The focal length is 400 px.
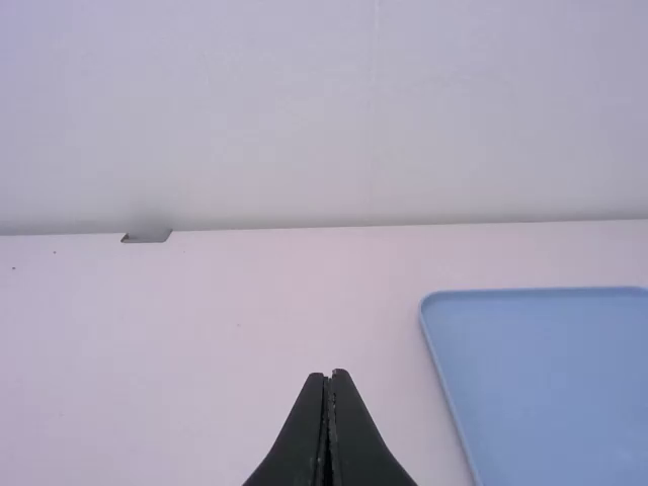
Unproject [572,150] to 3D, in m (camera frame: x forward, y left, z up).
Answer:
(0.560, -0.352, 0.139)

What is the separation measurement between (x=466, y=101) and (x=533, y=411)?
389 millimetres

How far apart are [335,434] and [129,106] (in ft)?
1.837

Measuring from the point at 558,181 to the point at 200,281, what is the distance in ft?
1.717

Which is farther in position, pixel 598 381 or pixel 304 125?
pixel 304 125

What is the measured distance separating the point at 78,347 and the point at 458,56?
1.773ft

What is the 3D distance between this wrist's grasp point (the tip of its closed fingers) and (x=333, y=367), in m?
0.272

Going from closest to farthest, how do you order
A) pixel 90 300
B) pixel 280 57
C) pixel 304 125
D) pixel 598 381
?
pixel 598 381 < pixel 90 300 < pixel 280 57 < pixel 304 125

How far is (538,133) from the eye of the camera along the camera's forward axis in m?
0.547

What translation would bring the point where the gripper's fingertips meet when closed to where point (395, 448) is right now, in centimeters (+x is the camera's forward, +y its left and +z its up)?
(19.5, -5.1, -11.2)

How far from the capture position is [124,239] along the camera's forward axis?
567 millimetres

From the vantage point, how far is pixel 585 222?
1.921 feet

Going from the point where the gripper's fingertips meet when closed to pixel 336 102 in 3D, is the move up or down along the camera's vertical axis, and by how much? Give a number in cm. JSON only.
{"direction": "up", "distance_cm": 22.5}

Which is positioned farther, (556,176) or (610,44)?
(556,176)

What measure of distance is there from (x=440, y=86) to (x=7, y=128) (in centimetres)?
57.7

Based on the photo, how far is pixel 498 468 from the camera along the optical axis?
0.268m

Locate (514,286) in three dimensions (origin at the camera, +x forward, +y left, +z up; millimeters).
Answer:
(455, -218, -44)

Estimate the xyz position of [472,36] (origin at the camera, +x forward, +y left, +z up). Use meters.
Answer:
(0.486, -0.182, 0.260)

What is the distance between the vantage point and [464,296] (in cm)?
43.3

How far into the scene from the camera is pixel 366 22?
475mm

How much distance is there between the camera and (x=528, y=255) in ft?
1.675

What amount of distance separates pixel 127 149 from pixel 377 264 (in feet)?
1.231

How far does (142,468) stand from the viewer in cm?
27.9

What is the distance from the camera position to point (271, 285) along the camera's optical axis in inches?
18.28

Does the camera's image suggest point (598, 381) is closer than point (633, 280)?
Yes

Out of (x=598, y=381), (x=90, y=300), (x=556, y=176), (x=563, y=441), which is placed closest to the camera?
(x=563, y=441)

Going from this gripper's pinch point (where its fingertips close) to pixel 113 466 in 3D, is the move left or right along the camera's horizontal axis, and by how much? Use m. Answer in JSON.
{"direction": "left", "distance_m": 0.151}
